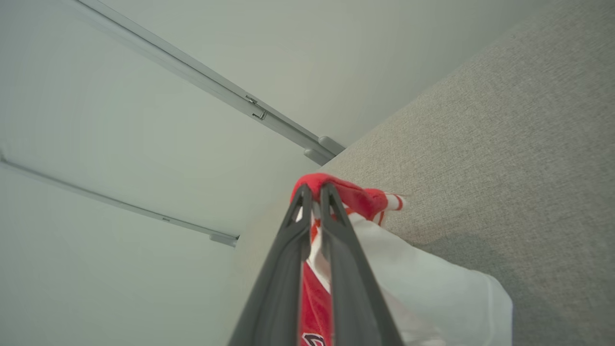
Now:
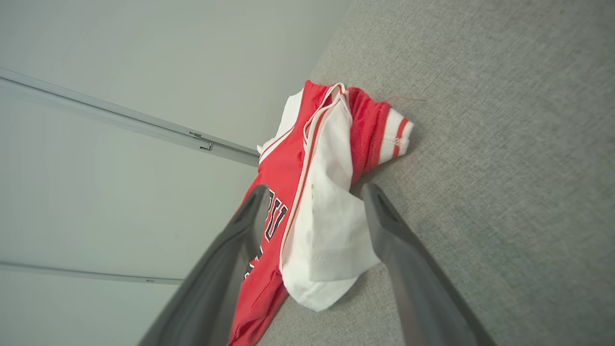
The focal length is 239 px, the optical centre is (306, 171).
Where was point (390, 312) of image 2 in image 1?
out of view
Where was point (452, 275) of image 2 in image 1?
out of view
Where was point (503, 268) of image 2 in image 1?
out of view
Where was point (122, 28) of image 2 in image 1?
out of view
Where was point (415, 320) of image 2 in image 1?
on the gripper
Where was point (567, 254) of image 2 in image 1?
out of view
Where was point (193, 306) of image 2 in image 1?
on the gripper
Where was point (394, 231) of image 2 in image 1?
on the gripper
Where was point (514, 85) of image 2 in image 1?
out of view
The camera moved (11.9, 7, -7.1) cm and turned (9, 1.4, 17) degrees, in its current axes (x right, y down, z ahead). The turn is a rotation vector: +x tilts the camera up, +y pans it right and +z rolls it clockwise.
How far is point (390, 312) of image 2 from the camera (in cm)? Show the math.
Same point in image 1: out of view, so can't triangulate
Depth ~ 14.0 cm
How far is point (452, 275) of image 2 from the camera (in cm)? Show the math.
Same point in image 1: out of view, so can't triangulate
Depth ~ 11.8 cm
